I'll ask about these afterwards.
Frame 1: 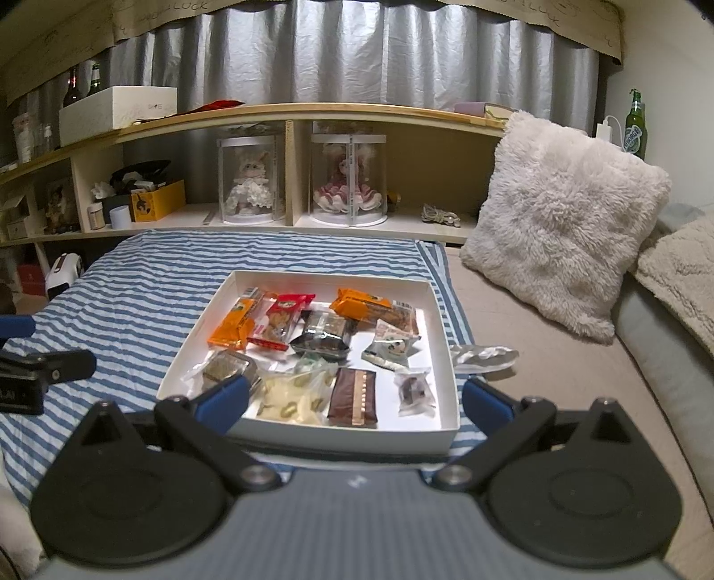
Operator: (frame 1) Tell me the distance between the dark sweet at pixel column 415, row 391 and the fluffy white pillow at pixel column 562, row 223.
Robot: Around 385 millimetres
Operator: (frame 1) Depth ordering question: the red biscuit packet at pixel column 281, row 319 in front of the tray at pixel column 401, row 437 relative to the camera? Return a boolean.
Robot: False
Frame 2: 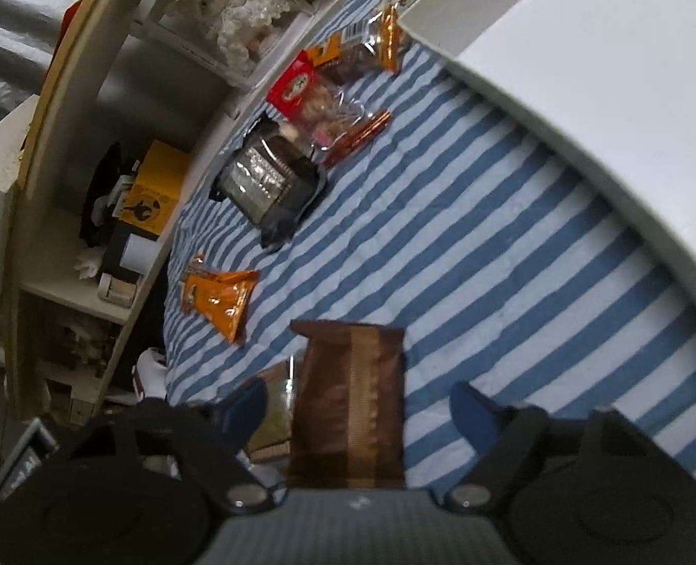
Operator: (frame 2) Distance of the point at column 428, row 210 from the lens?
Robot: Around 197 millimetres
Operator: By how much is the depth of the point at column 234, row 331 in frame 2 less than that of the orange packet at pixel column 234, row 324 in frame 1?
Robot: 162 millimetres
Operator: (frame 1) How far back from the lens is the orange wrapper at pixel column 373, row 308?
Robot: Around 464 millimetres
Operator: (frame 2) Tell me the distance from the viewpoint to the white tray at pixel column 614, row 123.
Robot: Around 133 millimetres
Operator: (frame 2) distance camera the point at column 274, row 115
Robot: Around 374 millimetres
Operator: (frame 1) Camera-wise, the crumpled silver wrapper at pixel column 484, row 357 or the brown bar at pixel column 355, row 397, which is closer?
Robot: The brown bar
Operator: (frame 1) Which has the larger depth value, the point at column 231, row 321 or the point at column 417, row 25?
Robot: The point at column 417, row 25
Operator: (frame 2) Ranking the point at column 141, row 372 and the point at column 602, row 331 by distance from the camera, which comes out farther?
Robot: The point at column 141, row 372
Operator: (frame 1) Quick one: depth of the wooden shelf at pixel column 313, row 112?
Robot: Around 604 millimetres
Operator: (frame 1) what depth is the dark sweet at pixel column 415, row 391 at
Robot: Around 360 millimetres
